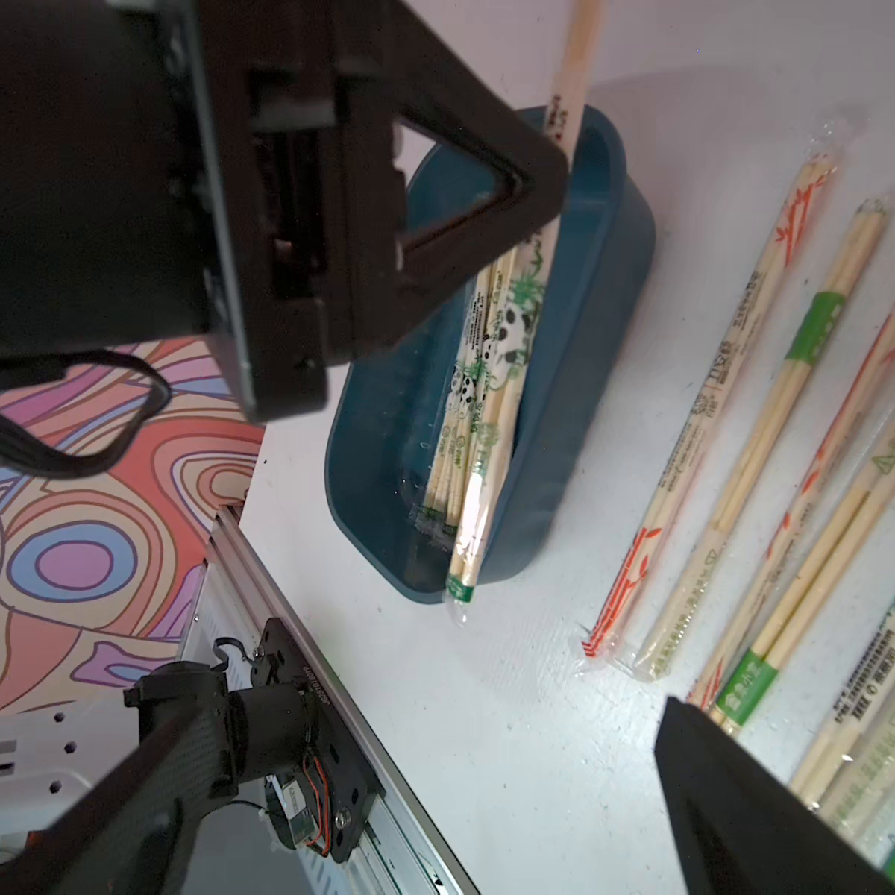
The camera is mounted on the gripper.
How much left-right adjustment before the fingers are lined up with the dark teal storage box seen at (388, 455)? Answer in a sentence. Answer: The side-to-side move that centers the gripper on the dark teal storage box seen at (388, 455) is 46 mm to the left.
How far ahead, along the approach direction, is the dark teal storage box seen at (388, 455) from the gripper fingers? Answer in a sentence. Answer: Measured along the approach axis, the fingertips are short of the dark teal storage box seen at (388, 455) by 280 mm.
